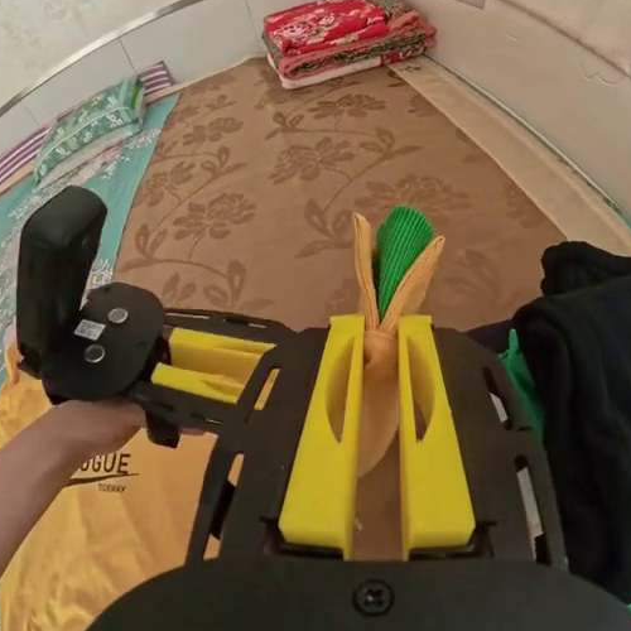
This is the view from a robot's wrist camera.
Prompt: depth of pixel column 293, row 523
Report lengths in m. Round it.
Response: 0.06 metres

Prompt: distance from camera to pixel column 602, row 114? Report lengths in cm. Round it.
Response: 46 centimetres

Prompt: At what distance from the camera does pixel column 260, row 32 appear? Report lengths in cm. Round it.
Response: 123 centimetres

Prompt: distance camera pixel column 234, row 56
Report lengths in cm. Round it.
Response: 129 centimetres

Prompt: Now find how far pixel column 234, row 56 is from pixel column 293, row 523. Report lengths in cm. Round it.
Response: 173 centimetres

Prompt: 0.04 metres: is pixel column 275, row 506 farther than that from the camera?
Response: yes

